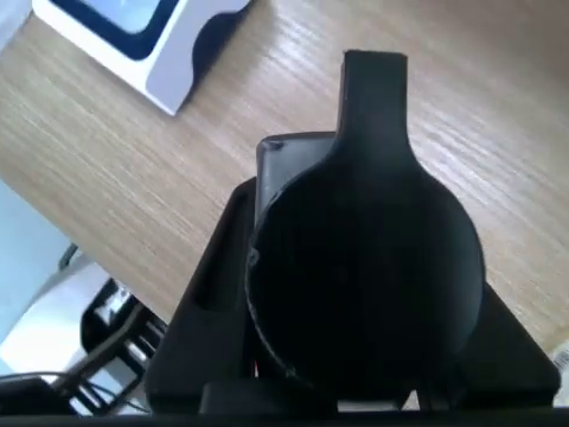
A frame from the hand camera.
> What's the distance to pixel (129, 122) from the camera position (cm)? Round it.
~28 cm
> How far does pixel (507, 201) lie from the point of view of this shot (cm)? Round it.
~23 cm
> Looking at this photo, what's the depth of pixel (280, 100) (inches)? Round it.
~10 in
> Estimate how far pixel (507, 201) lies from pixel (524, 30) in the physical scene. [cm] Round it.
~10 cm
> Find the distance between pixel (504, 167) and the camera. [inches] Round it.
~9 in
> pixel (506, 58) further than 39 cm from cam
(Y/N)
N
